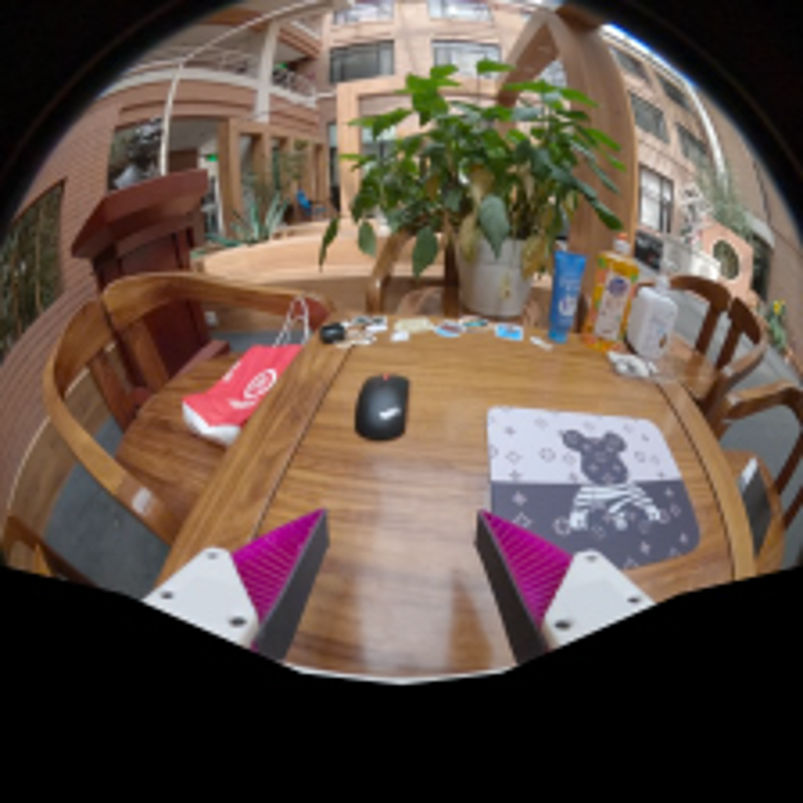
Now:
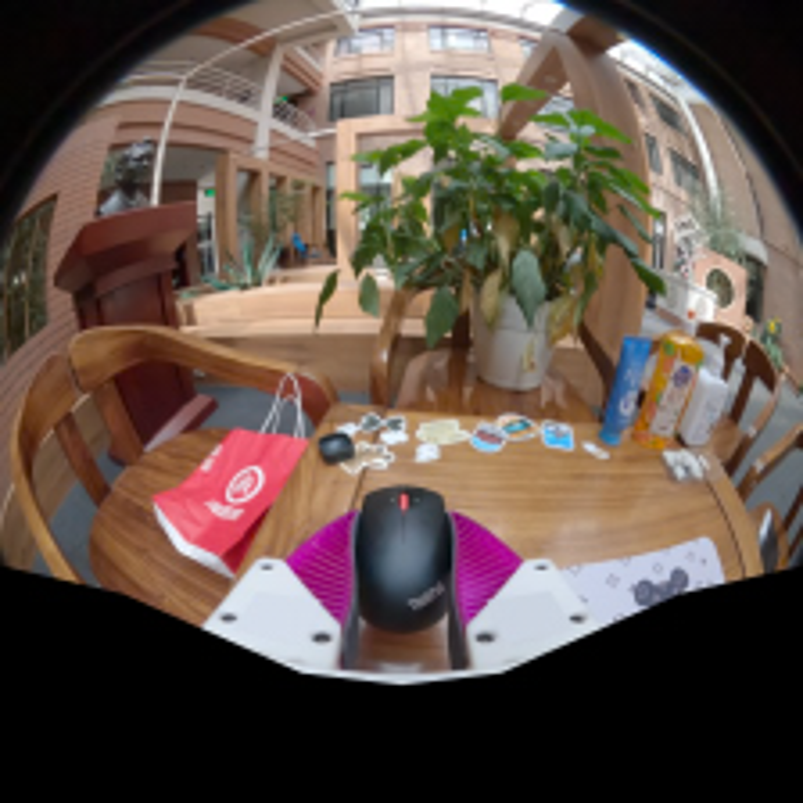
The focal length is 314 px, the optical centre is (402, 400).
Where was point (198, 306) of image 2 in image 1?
[209, 263]
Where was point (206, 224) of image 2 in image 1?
[209, 188]
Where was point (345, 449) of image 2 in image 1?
[339, 334]
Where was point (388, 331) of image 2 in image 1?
[383, 266]
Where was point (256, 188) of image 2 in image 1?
[258, 150]
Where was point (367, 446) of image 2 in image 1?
[356, 333]
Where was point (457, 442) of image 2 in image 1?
[424, 331]
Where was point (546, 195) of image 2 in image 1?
[517, 151]
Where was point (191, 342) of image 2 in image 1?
[215, 281]
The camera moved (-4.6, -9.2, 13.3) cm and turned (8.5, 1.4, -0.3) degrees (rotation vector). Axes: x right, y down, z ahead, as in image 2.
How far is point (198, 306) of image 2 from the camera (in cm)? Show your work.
Match in image 1: (209, 263)
Lens distortion: too large to triangulate
Estimated depth ≈ 202.0 cm
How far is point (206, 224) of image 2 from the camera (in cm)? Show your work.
Match in image 1: (209, 188)
Lens distortion: too large to triangulate
Estimated depth ≈ 503.5 cm
